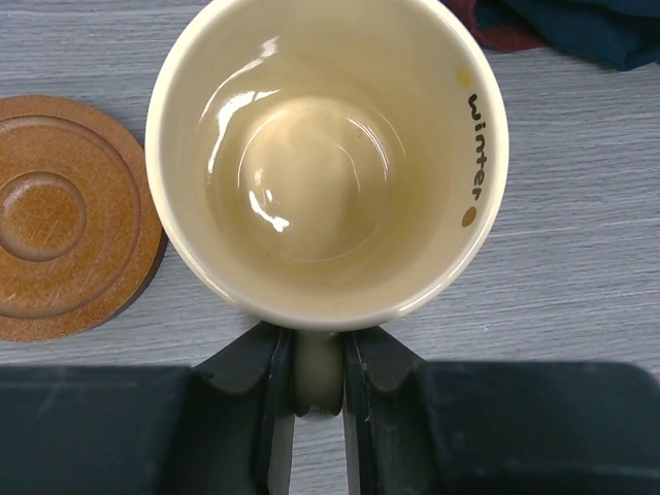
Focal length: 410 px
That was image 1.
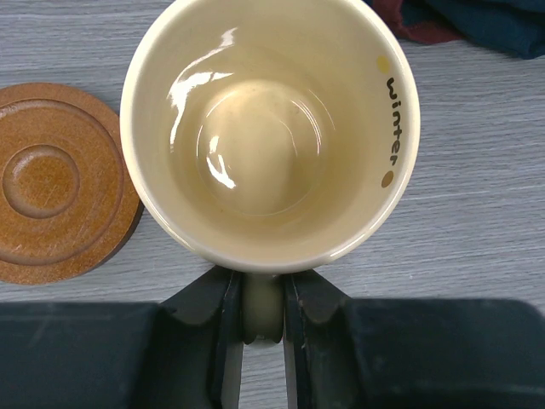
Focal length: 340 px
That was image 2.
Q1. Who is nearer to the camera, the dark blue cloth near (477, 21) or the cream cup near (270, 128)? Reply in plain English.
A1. In the depth comparison of the dark blue cloth near (477, 21) and the cream cup near (270, 128), the closer one is the cream cup.

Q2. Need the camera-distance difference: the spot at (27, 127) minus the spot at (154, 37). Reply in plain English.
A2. The distance from the camera to the spot at (27, 127) exceeds that to the spot at (154, 37) by 3.5 inches.

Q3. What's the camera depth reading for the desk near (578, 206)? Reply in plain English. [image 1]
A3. The depth at the desk near (578, 206) is 8.3 inches.

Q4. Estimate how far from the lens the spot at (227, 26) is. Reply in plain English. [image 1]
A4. By my estimate, the spot at (227, 26) is 3.8 inches from the camera.

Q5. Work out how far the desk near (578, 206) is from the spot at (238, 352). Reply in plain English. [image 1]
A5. The vector from the desk near (578, 206) to the spot at (238, 352) has a length of 7.9 inches.

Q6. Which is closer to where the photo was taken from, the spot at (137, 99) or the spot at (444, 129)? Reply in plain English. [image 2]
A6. Of the two, the spot at (137, 99) and the spot at (444, 129), the one nearest the camera is the spot at (137, 99).

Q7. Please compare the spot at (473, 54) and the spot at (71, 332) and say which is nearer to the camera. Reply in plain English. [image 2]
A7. Of the spot at (71, 332) and the spot at (473, 54), the one nearer the lens is the spot at (71, 332).

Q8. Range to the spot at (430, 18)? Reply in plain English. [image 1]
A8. From where the picture was taken, the spot at (430, 18) is about 3.8 inches away.

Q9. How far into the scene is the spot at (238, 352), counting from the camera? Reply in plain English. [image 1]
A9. The z-distance from the camera to the spot at (238, 352) is 3.5 inches.

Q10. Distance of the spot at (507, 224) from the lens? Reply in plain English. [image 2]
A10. The spot at (507, 224) lies at roughly 8.0 inches from the camera.

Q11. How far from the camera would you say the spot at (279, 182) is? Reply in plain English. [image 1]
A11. Relative to the camera, the spot at (279, 182) sits at a depth of 5.4 inches.

